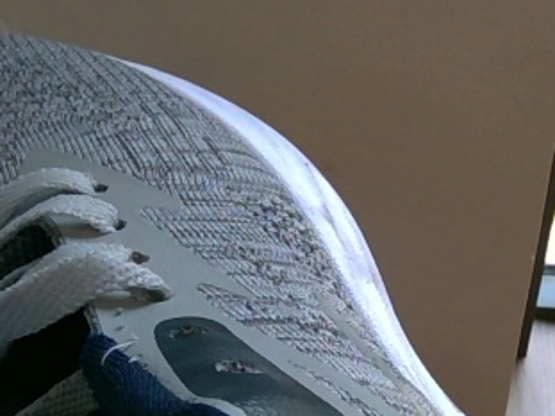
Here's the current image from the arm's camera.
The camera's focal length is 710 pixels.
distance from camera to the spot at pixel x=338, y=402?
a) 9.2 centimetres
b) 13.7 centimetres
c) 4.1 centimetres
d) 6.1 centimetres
a) 9.2 centimetres
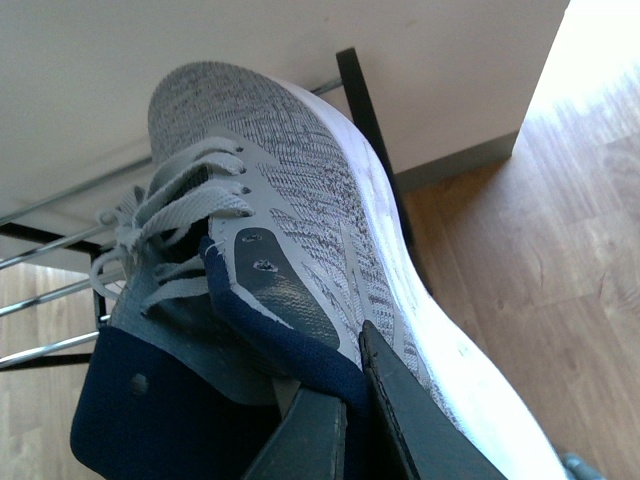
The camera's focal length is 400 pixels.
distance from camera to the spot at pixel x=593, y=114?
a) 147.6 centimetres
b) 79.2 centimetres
b) 79.2 centimetres
